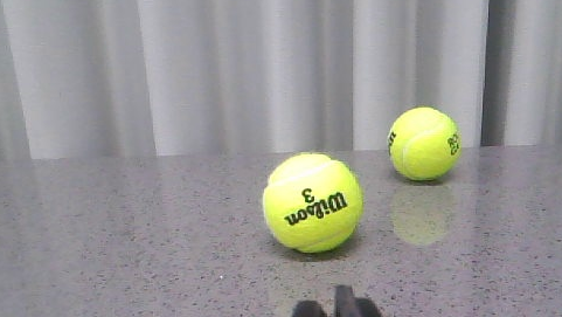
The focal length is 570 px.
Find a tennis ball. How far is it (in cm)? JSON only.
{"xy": [313, 202], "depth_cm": 36.5}
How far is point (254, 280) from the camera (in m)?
0.36
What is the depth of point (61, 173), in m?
0.61
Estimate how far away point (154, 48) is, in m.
0.63
